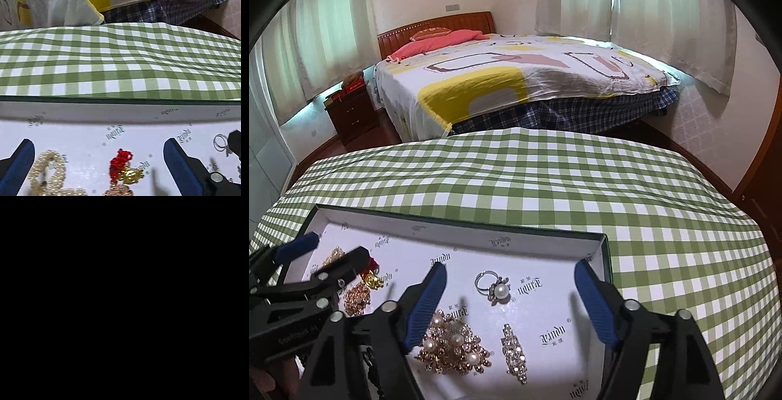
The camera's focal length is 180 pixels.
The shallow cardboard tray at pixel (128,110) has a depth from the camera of 16 cm.
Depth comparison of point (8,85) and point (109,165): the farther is point (8,85).
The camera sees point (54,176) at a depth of 13 cm.
